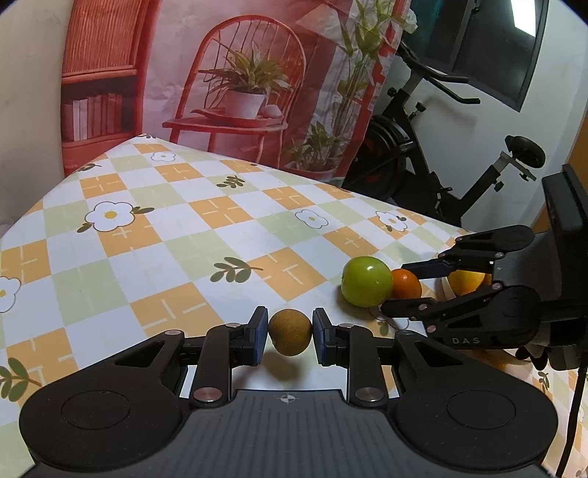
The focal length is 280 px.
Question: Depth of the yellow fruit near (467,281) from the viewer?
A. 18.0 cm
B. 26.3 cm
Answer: B

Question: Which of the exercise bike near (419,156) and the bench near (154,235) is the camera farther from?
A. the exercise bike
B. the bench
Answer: A

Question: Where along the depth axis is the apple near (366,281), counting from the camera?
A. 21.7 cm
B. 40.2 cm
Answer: A

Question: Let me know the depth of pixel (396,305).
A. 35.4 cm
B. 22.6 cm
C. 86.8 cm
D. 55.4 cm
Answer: B

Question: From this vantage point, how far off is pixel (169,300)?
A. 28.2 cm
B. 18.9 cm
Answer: B

